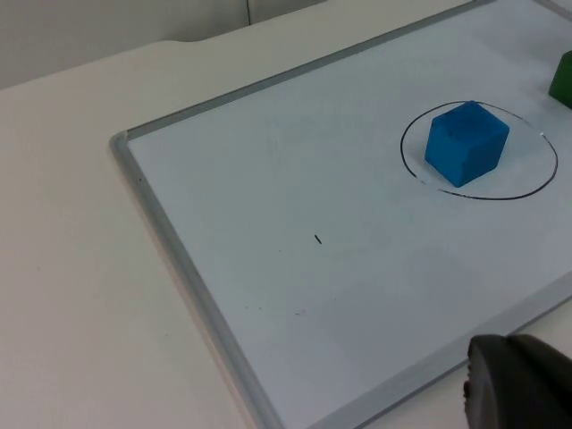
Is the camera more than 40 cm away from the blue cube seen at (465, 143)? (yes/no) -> yes
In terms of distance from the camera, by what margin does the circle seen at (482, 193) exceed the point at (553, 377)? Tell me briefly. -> The circle seen at (482, 193) is farther by 41.4 cm.
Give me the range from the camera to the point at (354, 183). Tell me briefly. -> Maybe 53.0 cm.
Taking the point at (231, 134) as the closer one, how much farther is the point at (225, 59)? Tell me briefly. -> Roughly 10.1 cm farther from the camera.
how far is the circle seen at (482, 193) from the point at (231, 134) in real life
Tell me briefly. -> 26.2 cm
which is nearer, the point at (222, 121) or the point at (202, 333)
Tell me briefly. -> The point at (202, 333) is closer to the camera.
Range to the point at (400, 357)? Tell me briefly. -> 41.0 cm.
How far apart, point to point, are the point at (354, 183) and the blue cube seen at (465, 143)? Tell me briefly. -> My estimate is 10.7 cm.
